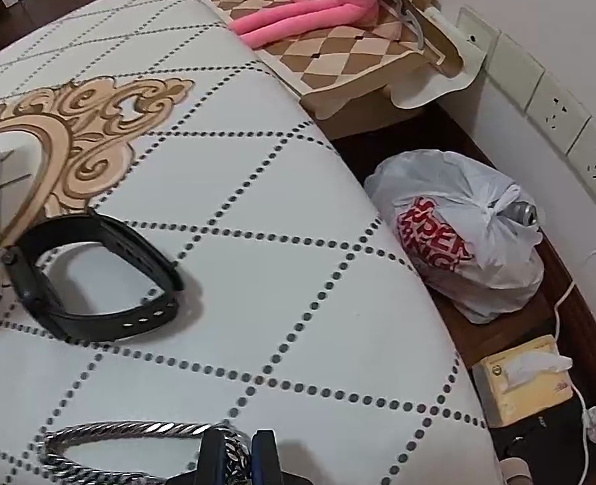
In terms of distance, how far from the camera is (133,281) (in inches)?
6.25

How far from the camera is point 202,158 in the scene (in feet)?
0.628

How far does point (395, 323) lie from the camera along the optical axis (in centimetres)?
14.6

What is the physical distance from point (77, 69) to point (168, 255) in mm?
193

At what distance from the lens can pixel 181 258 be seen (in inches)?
6.42

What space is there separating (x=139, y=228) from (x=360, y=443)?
127 millimetres

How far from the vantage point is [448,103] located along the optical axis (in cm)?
69.9

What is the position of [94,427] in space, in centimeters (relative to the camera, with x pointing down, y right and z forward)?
(6.6, -7.5, 12.7)

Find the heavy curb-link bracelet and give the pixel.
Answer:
[107, 479]

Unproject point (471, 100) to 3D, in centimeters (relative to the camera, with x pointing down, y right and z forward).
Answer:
(-25.5, 29.7, 63.4)

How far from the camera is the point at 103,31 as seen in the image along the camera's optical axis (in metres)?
0.281

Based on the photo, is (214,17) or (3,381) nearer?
(3,381)

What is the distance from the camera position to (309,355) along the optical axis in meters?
0.141

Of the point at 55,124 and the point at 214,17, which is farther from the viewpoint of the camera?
the point at 214,17

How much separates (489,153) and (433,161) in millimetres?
142

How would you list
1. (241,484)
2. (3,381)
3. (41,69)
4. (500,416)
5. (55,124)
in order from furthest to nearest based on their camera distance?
(500,416) → (41,69) → (55,124) → (3,381) → (241,484)

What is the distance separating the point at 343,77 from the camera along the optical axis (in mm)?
568

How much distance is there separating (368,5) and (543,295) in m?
0.545
